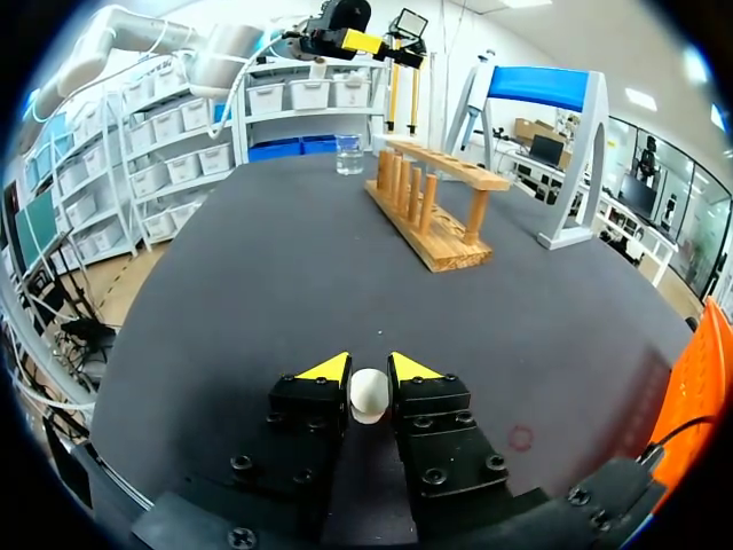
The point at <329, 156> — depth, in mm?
around 679 millimeters
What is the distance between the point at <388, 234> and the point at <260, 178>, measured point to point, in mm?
around 382 millimeters
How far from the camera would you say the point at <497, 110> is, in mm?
around 2359 millimeters
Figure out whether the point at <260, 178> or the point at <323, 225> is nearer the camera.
the point at <323, 225>
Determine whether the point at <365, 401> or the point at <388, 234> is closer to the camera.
the point at <365, 401>
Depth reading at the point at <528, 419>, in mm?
around 95 millimeters
